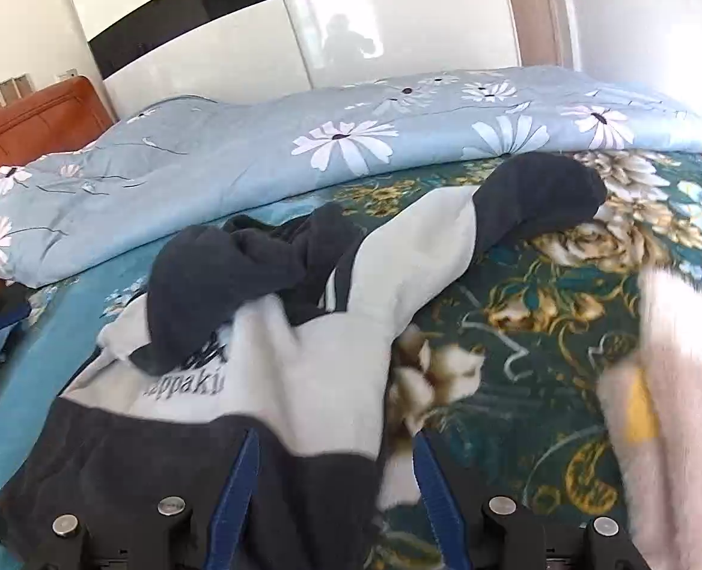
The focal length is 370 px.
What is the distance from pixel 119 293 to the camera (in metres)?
0.530

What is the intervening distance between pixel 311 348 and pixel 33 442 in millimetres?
387

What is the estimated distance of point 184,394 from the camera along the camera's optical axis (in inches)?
10.60

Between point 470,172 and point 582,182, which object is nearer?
point 582,182

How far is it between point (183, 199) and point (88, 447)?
0.487 meters

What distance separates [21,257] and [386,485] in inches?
39.21

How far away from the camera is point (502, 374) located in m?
0.242

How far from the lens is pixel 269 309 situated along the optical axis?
12.24 inches

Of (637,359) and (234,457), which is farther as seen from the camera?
(637,359)

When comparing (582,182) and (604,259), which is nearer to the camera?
(604,259)

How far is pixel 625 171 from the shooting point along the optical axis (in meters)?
0.455

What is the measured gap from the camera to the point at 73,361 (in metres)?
0.413

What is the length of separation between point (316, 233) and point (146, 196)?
0.606 metres

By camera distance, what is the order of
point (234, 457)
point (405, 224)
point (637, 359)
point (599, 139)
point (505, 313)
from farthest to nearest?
point (599, 139), point (405, 224), point (505, 313), point (637, 359), point (234, 457)

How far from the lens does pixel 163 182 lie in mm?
763

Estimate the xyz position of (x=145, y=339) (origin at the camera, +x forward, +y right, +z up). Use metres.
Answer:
(0.314, -0.199, -0.047)

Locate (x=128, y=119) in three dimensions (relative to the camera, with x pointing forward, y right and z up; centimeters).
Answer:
(125.5, -92.1, 75.2)

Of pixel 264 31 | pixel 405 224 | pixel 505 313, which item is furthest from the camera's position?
pixel 264 31

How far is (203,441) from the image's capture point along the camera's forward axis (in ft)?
0.760

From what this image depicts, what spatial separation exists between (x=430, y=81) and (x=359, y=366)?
1167mm

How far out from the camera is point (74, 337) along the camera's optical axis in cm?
46.6

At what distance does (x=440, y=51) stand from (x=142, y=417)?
1.856 meters

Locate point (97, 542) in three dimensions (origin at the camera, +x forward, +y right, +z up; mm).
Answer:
(52, -57, -55)
